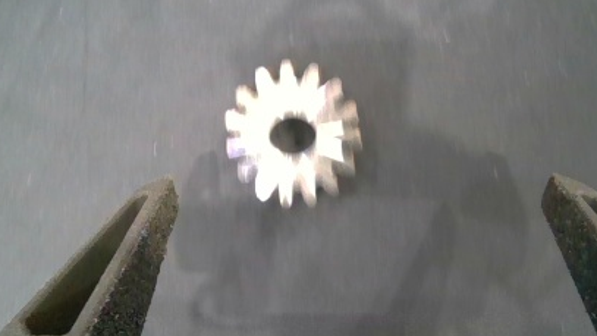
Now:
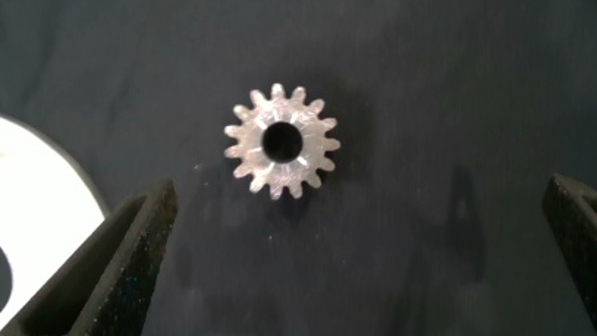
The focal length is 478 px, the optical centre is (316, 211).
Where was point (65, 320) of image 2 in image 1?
on the gripper
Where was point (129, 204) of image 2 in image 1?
on the gripper
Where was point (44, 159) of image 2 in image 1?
out of view
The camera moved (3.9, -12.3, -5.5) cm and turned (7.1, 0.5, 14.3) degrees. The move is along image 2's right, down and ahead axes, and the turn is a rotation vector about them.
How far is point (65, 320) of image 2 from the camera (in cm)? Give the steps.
Match in image 1: it moves with the camera, so can't triangulate
Estimated depth ~ 8.6 cm
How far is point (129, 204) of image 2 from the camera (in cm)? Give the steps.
Match in image 1: it moves with the camera, so can't triangulate
Estimated depth ~ 11.2 cm
